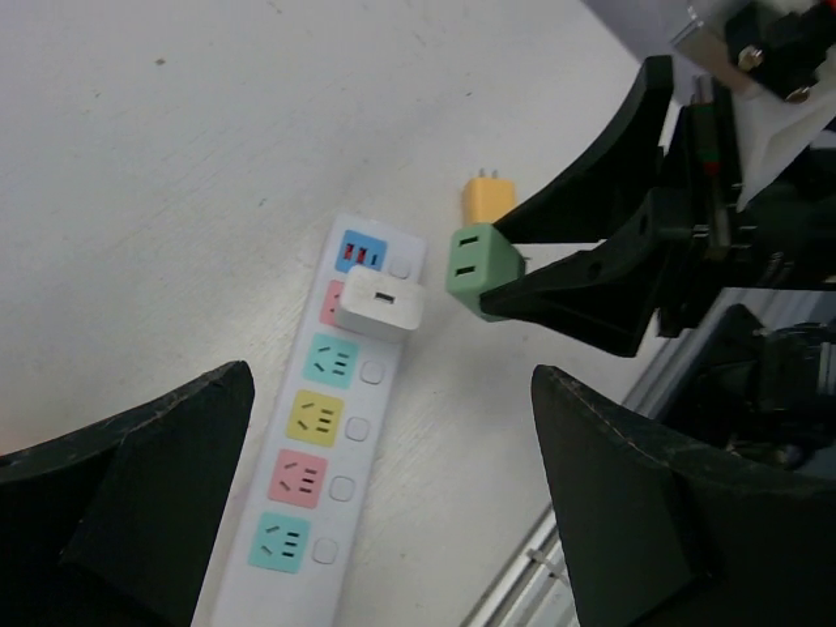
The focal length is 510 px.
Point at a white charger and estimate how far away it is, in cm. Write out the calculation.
Location: (382, 306)
Edge pixels: (341, 293), (420, 318)
Size in the image = √((420 - 341)² + (318 - 293)²) = 83 px
Real size ≈ 5.3 cm
Distance from the camera = focal length · real size / size in the image = 510 · 5.3 / 83 = 32.6 cm
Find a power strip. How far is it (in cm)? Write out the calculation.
Location: (297, 528)
Edge pixels: (272, 418), (375, 444)
Size in the image = √((375 - 272)² + (444 - 418)²) = 106 px
Real size ≈ 7.4 cm
Distance from the camera = focal length · real size / size in the image = 510 · 7.4 / 106 = 35.6 cm
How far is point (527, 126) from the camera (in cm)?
49.5
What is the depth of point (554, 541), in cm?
42.3
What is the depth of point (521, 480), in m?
0.424
